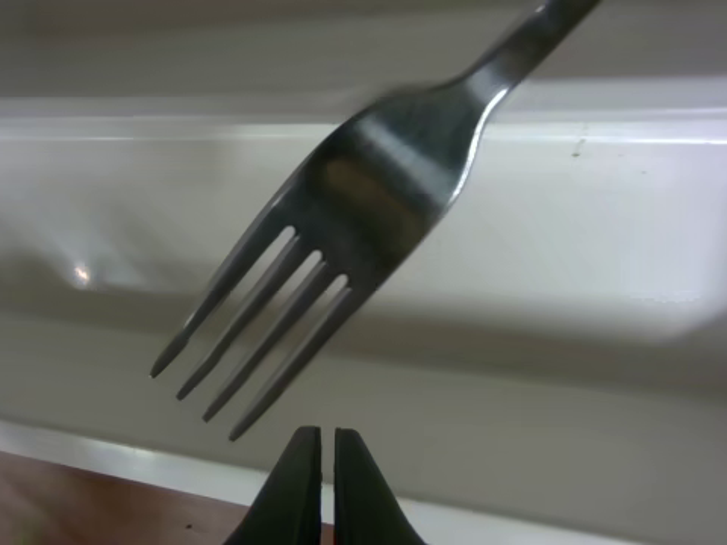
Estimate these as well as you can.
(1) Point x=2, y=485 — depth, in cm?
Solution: approximately 26 cm
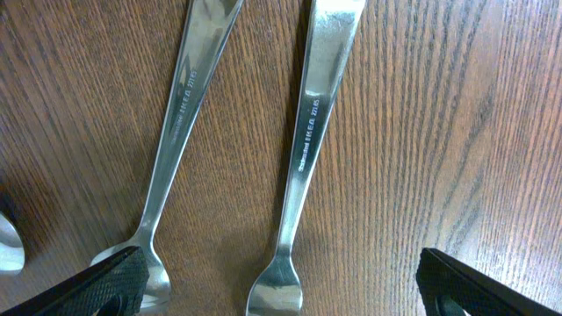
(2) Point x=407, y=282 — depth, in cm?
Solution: approximately 15 cm
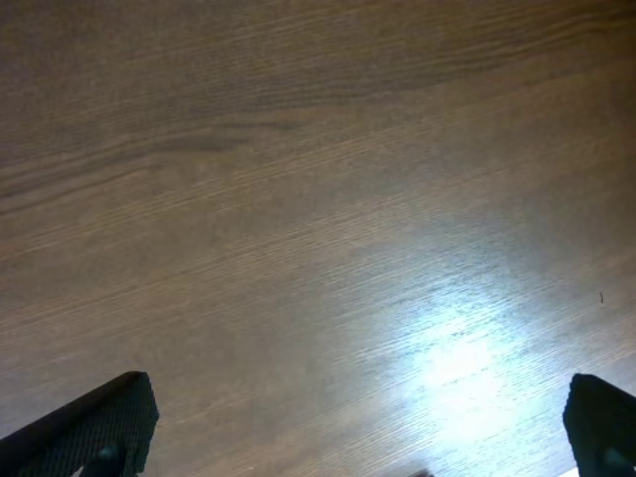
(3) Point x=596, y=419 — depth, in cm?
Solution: approximately 8 cm
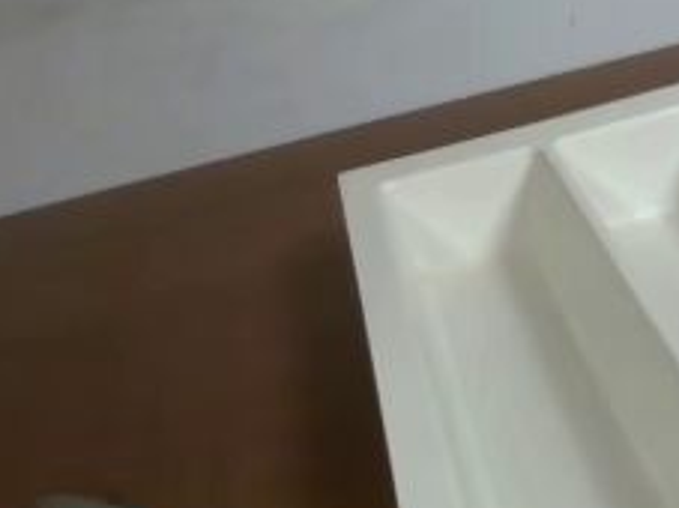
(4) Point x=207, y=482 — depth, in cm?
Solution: approximately 36 cm
